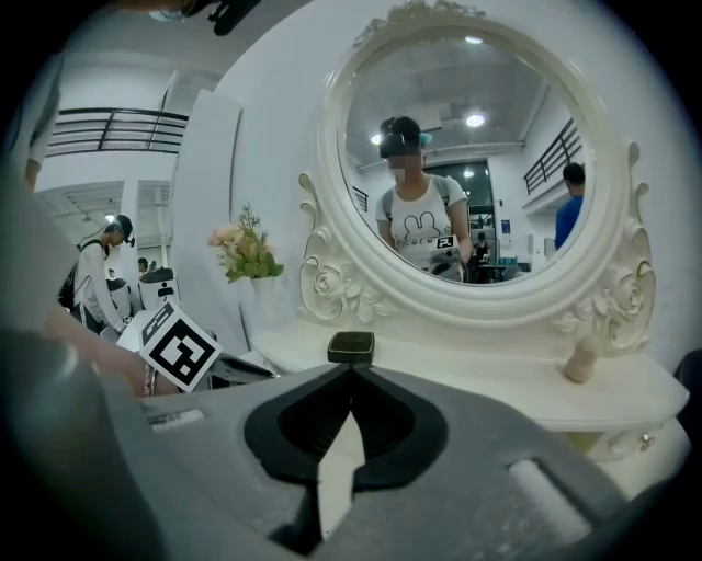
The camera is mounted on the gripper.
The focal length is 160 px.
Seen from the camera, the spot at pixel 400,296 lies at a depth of 0.234 metres.
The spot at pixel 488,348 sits 0.183 metres from the camera.
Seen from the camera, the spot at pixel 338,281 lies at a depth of 0.296 metres.
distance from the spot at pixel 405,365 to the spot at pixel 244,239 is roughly 0.346 metres
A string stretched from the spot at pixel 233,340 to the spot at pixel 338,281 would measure 0.705 metres.
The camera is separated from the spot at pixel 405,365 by 0.202 metres.
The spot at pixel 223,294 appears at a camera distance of 0.619 metres.
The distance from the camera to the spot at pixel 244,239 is 0.278 metres.
